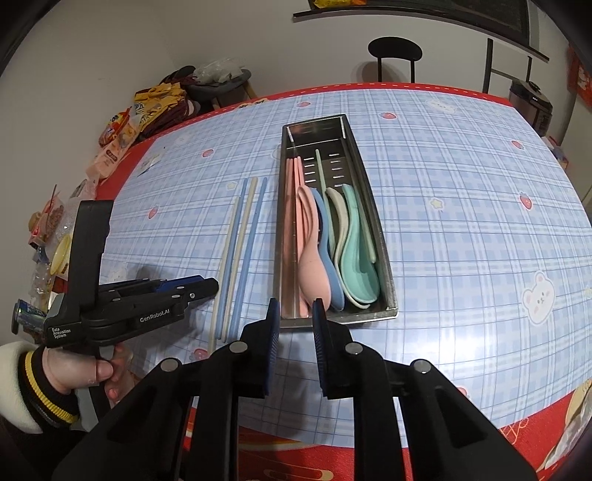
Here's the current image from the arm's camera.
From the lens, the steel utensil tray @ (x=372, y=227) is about 19 centimeters away.
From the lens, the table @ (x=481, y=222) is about 20 centimeters away.
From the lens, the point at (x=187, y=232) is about 31 centimeters away.
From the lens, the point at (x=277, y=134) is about 37 centimeters away.
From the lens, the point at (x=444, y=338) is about 16 centimeters away.
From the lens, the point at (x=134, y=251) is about 33 centimeters away.
